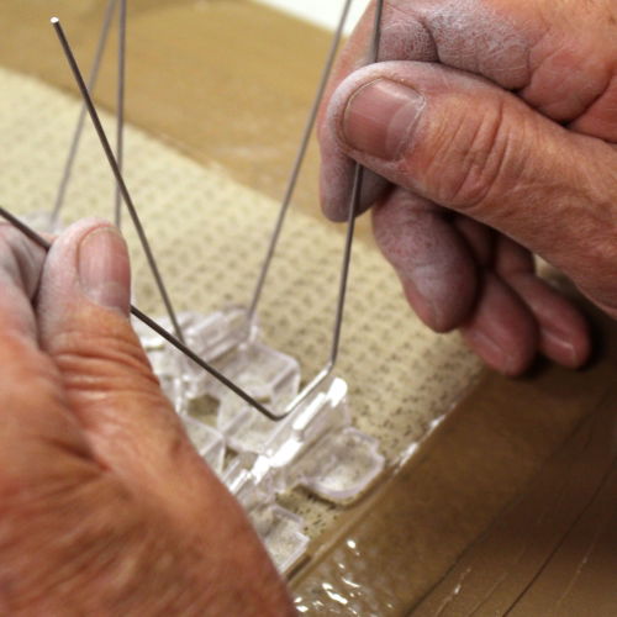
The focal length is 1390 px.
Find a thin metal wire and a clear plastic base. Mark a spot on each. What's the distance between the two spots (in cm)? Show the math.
Thin metal wire: at (117, 175), depth ≈ 28.3 cm
Clear plastic base: at (260, 438), depth ≈ 32.6 cm
Gap in the image plane ≈ 6.4 cm
Depth gap = 32.6 - 28.3 = 4.3 cm
Distance = sqrt(gap in the image plane^2 + depth gap^2) = sqrt(6.4^2 + 4.3^2) = 7.7 cm
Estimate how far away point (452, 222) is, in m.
0.35
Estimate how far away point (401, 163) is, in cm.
28.8
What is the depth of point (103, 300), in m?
0.25
